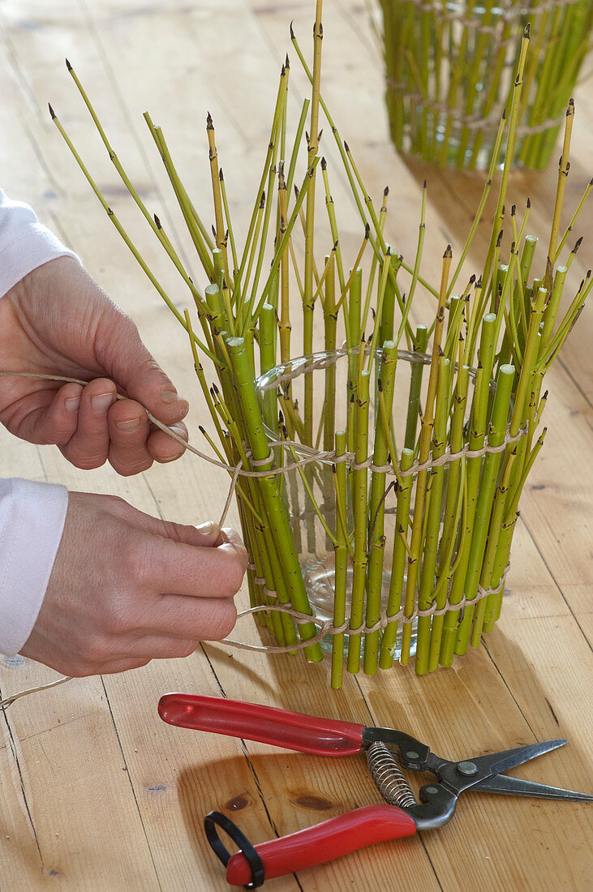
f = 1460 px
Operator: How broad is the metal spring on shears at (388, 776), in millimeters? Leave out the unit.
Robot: 12
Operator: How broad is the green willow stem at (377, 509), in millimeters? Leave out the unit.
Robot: 6
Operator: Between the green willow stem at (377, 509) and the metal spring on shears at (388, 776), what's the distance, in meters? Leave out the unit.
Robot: 0.112
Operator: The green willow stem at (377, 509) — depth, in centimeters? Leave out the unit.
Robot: 62.2
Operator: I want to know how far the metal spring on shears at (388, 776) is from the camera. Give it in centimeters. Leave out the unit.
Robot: 61.2
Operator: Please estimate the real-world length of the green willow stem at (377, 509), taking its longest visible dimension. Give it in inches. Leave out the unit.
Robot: 5.6
